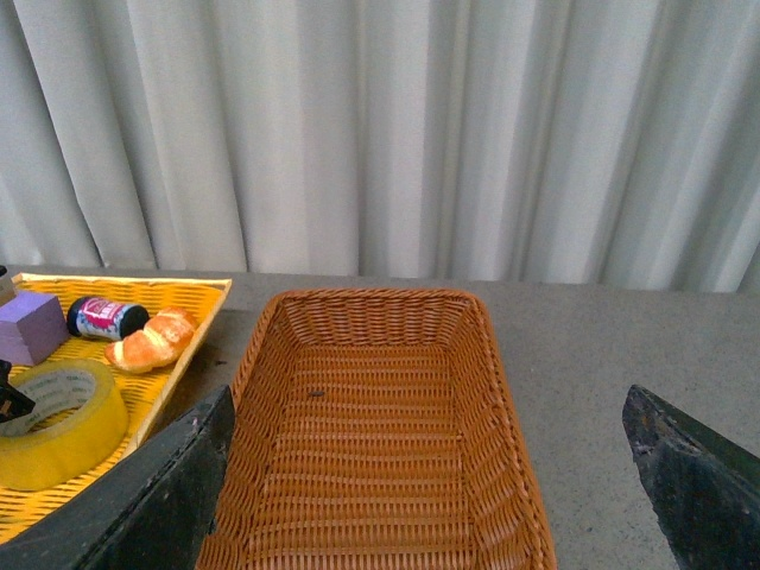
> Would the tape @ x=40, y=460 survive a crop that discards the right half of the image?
yes
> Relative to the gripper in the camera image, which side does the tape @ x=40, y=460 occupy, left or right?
left
